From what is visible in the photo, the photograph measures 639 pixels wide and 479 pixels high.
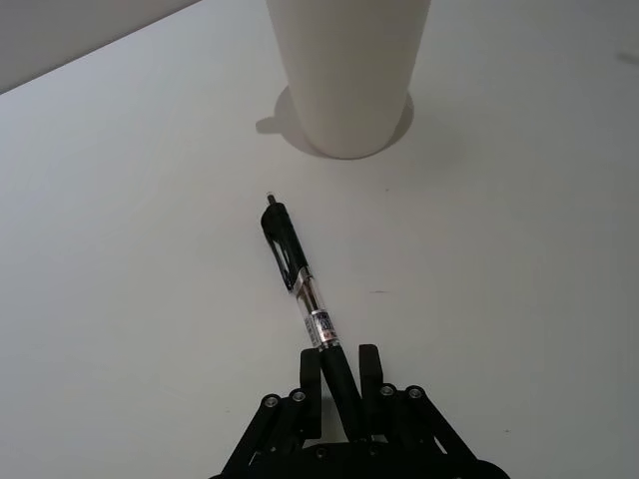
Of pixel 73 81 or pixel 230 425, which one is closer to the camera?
pixel 230 425

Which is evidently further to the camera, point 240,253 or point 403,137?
point 403,137

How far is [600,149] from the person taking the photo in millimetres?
222

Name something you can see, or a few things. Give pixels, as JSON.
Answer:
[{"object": "pen", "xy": [301, 284]}]

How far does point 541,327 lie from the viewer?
17.4cm

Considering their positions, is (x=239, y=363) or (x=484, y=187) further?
(x=484, y=187)

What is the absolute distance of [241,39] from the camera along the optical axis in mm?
268

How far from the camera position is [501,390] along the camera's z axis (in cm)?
16.3

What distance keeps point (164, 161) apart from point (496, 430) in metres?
0.202

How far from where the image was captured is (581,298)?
18.0 centimetres

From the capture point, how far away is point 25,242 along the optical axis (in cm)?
18.5

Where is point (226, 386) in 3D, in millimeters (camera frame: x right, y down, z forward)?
(-40, 64, 164)

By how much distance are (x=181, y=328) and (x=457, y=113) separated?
193mm

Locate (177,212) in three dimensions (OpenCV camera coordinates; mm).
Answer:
(-72, -11, 197)

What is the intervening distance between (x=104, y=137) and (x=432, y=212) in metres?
0.185

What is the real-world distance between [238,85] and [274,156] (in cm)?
6.1

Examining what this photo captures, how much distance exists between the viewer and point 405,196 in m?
0.207

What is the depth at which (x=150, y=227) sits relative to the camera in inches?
7.55
